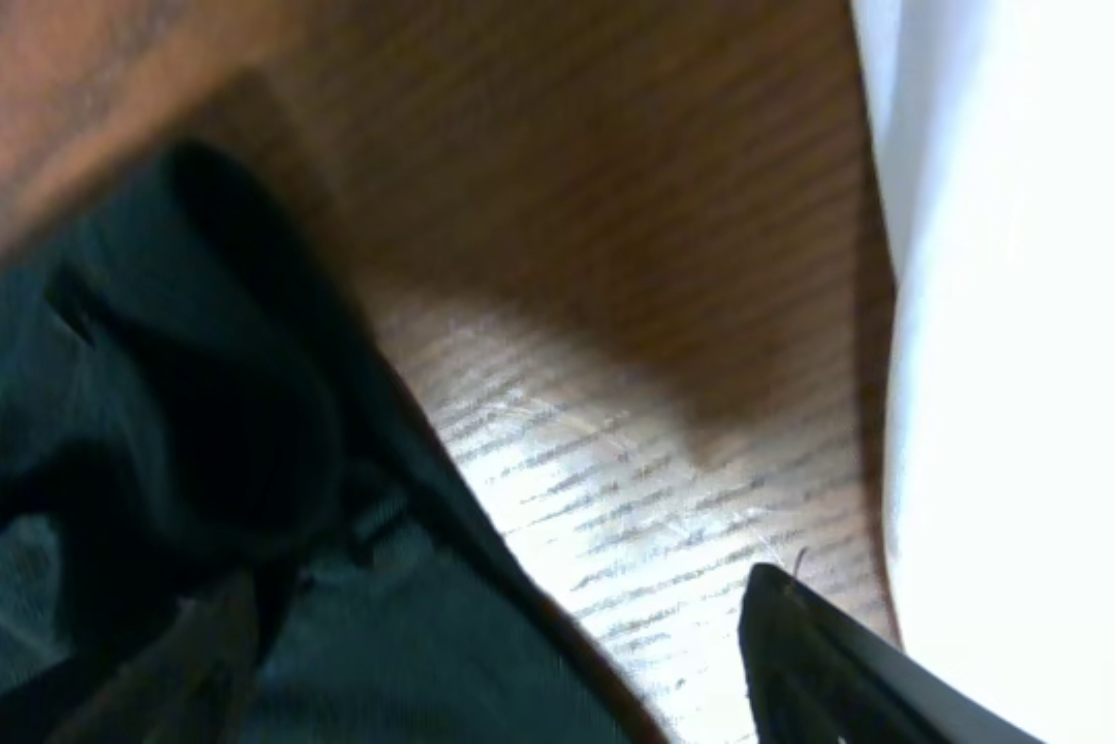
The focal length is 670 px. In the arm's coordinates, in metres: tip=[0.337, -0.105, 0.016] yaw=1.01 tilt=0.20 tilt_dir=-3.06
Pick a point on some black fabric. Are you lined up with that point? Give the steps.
Black fabric: pixel (141, 430)
Where the gripper would land: (517, 523)
Error right in the picture ≈ -0.068 m
Error up in the picture ≈ 0.015 m
Picture right, in the arm's axes = (cos(yaw), sin(yaw)) = (cos(1.01), sin(1.01)) = (0.532, 0.847)
Picture up, in the arm's axes = (-sin(yaw), cos(yaw)) = (-0.847, 0.532)
Move = error right × picture right + error up × picture up = -0.068 × (0.532, 0.847) + 0.015 × (-0.847, 0.532) = (-0.049, -0.050) m
Goal = tip + move = (0.337, -0.105) + (-0.049, -0.050) = (0.288, -0.155) m
Distance to move = √((-0.049)² + (-0.050)²) = 0.070 m
Lined up (within 0.02 m)? 0.070 ≥ 0.02, so no
